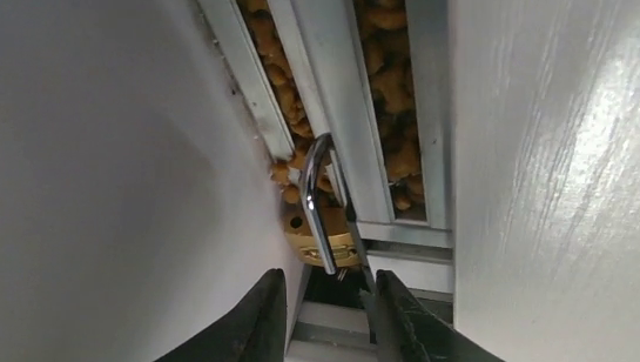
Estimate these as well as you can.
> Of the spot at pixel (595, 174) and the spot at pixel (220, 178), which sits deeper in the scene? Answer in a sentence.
Ranking the spot at pixel (595, 174) and the spot at pixel (220, 178) by depth, the farther comes out as the spot at pixel (220, 178).
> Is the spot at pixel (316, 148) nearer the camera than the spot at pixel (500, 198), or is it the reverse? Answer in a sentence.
When the spot at pixel (316, 148) and the spot at pixel (500, 198) are compared by distance to the camera, the closer is the spot at pixel (500, 198).
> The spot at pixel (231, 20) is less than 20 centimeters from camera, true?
yes
